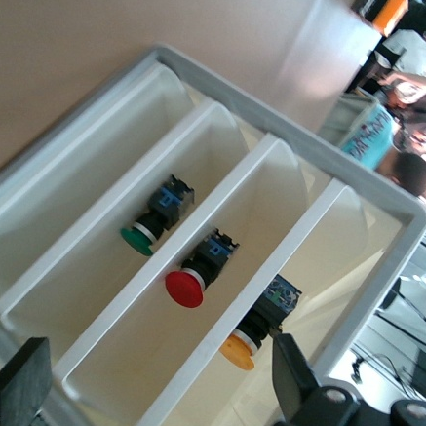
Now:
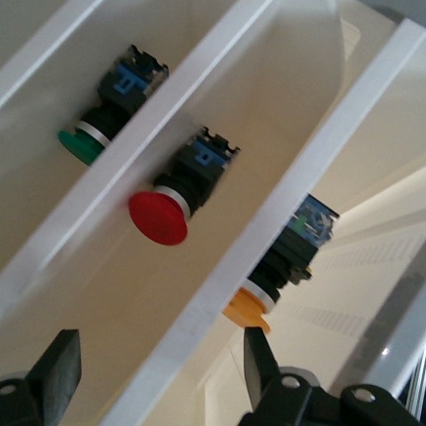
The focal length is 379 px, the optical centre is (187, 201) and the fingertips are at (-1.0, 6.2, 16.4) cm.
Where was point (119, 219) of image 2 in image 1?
[158, 289]
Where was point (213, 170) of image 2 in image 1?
[220, 258]
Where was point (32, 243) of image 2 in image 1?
[111, 305]
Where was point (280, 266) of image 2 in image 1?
[262, 324]
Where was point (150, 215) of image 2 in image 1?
[178, 287]
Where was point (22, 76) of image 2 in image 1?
[112, 201]
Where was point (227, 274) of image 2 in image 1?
[224, 325]
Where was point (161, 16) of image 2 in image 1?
[192, 158]
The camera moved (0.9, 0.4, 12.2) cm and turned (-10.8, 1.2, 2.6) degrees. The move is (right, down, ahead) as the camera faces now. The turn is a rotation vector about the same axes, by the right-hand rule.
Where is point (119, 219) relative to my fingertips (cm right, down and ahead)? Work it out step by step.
Same point in image 1: (158, 289)
Lens distortion: small
Without the rotation = (158, 289) rotated by (10.8, -1.2, -2.6) degrees = (153, 218)
Parallax in x = 153 - 119 = 34 px
Pixels from centre = 153 - 187 = -34 px
Depth = (focal length * move right - pixels from centre * move ahead) / parallax = (379 * 0.9 - (-34) * 12.2) / 34 = (341.1 - (-414.8)) / 34 = 755.9 / 34 = 22.2 cm
Right of the camera = (x - centre x) * depth / focal length = (119 - 187) * 22.2 / 379 = -4.0 cm
Down from the camera = (y - centre y) * depth / focal length = (219 - 201) * 22.2 / 379 = 1.1 cm
Offset = (right, down, depth) - fingertips = (-4.0, 1.1, 22.2) - (-1.0, 6.2, 16.4) = (-3.0, -5.1, 5.8) cm
Would the fingertips close on that exact spot? no
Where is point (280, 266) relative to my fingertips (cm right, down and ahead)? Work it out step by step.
Same point in image 1: (262, 324)
Lens distortion: small
Without the rotation = (262, 324) rotated by (10.8, -1.2, -2.6) degrees = (255, 245)
Parallax in x = 255 - 280 = -25 px
Pixels from centre = 255 - 187 = 68 px
Depth = (focal length * move right - pixels from centre * move ahead) / parallax = (379 * 0.9 - 68 * 12.2) / (-25) = (341.1 - 829.6) / (-25) = -488.5 / (-25) = 19.5 cm
Right of the camera = (x - centre x) * depth / focal length = (280 - 187) * 19.5 / 379 = 4.8 cm
Down from the camera = (y - centre y) * depth / focal length = (266 - 201) * 19.5 / 379 = 3.3 cm
Offset = (right, down, depth) - fingertips = (4.8, 3.3, 19.5) - (-1.0, 6.2, 16.4) = (5.8, -2.9, 3.1) cm
Would the fingertips close on that exact spot? no
